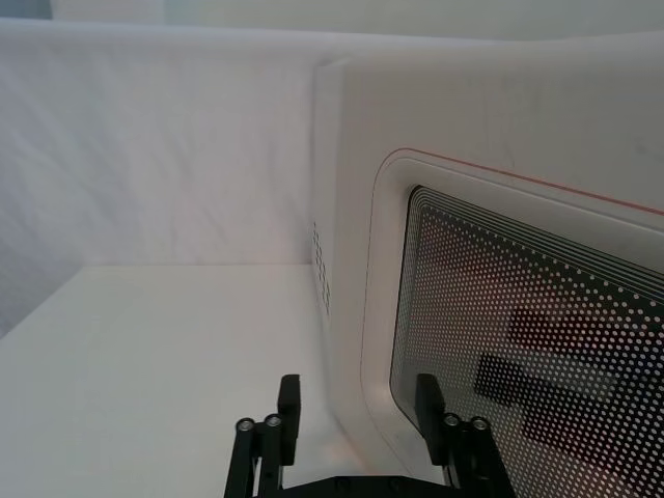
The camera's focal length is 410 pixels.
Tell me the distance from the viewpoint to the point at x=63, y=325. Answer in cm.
approximately 41.1 centimeters

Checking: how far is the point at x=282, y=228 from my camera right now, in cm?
approximately 55.4 centimeters

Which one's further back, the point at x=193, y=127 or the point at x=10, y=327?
the point at x=10, y=327

